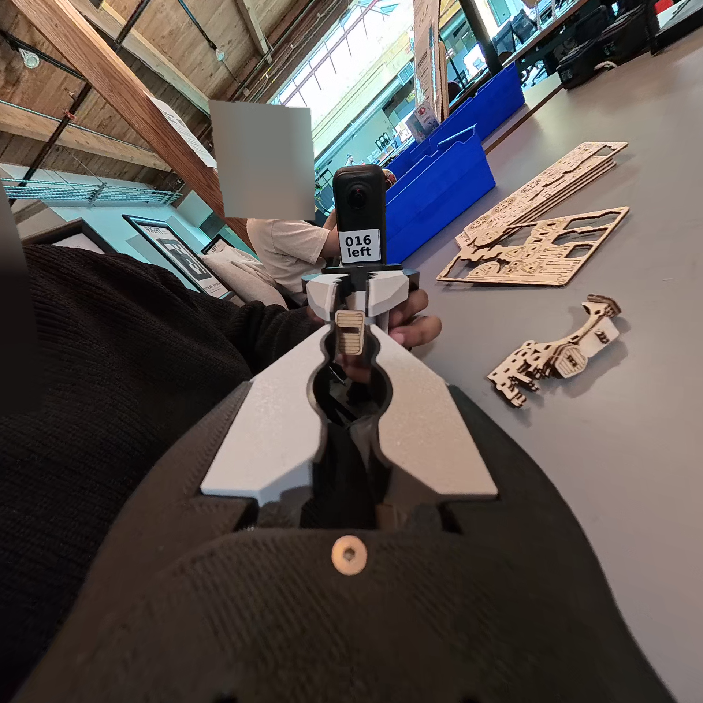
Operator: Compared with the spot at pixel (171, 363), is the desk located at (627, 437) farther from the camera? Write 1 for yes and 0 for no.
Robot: 0
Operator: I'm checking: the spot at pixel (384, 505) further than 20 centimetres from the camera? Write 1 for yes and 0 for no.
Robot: 1
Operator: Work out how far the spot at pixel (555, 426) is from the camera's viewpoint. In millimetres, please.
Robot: 169 millimetres.
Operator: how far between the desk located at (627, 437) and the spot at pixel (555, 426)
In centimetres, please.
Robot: 3.1 centimetres or so.
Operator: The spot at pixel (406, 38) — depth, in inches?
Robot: The spot at pixel (406, 38) sits about 186.5 inches away.
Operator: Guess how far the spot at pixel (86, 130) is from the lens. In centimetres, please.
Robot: Roughly 352.6 centimetres.
